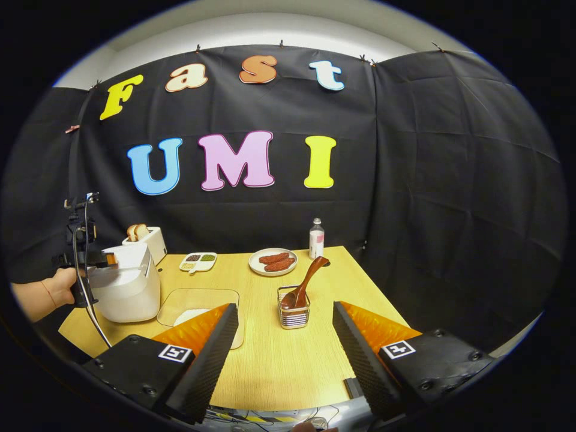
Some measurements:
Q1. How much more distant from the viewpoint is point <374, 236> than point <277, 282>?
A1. Looks like 0.389 metres.

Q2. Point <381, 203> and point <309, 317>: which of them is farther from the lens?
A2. It would be point <381, 203>.

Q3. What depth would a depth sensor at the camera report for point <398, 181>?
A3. Around 0.839 metres.

